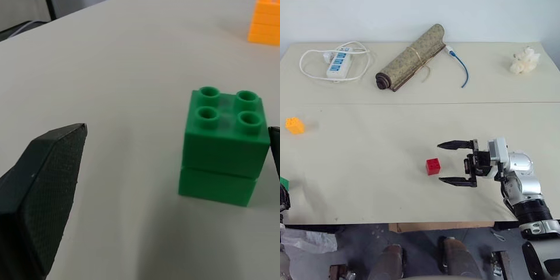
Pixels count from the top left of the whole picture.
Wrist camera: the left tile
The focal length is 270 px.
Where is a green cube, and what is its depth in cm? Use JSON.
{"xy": [225, 147], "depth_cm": 9.7}
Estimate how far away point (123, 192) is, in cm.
11.6
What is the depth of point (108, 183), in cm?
11.8
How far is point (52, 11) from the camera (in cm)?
68.9
